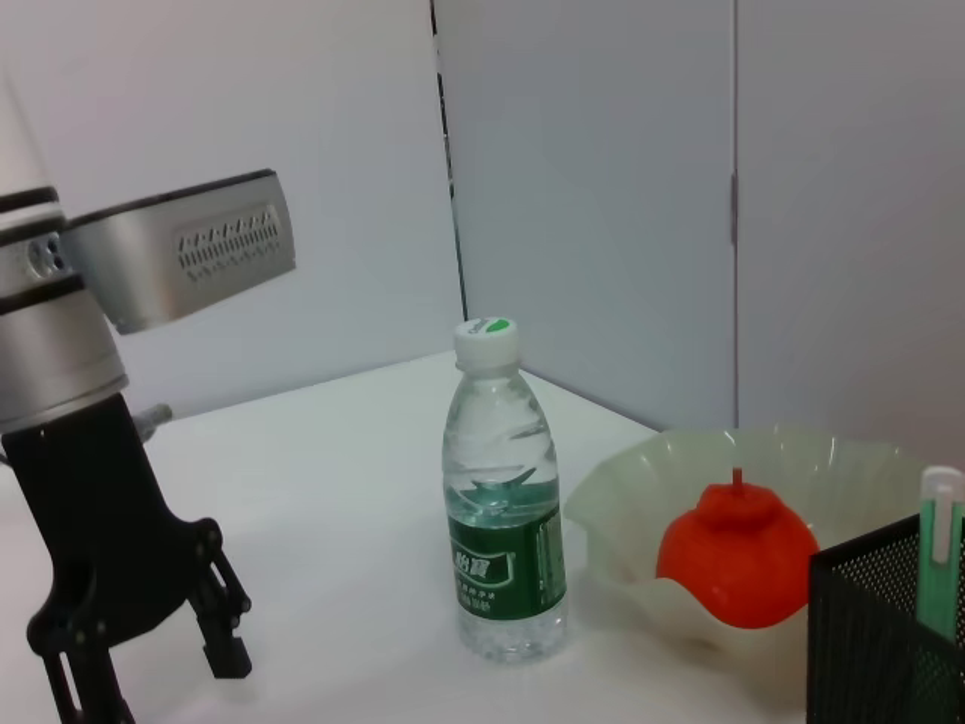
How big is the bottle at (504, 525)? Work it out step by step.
Actual size: about 18.2 cm
Opposite edges: (489, 319), (514, 660)
Apparent size = sqrt((514 - 489)^2 + (660 - 319)^2) = 342 px
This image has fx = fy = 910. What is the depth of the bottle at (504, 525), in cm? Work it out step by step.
Depth = focal length * actual size / apparent size = 910 * 18.2 / 342 = 48.4 cm
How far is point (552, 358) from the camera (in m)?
0.875
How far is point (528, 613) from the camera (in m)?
0.471
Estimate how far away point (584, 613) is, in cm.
52.2
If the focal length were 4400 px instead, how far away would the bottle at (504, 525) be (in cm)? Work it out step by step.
Depth = focal length * actual size / apparent size = 4400 * 18.2 / 342 = 234.2 cm
